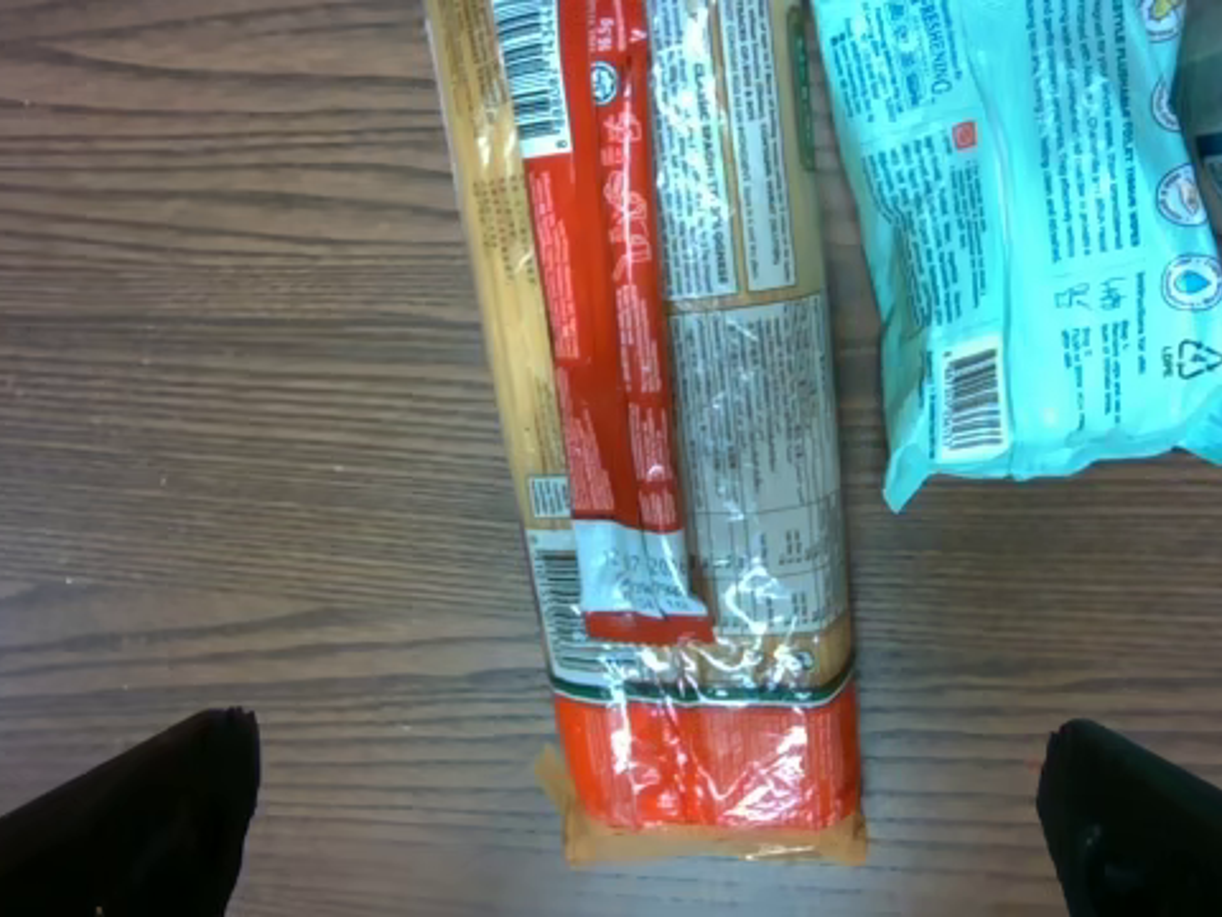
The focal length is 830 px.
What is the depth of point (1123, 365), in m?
0.179
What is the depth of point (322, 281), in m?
0.228
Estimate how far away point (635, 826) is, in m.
0.227
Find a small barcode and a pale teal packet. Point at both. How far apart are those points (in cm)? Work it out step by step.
Small barcode: pixel (971, 383), depth ≈ 18.8 cm
Pale teal packet: pixel (1060, 340), depth ≈ 17.9 cm
Offset in the image plane ≈ 1.9 cm
Depth offset = 18.8 − 17.9 = 0.9 cm
Straight-line distance = √(offset in the image plane² + depth offset²) = √(1.9² + 0.9²) = 2.1 cm
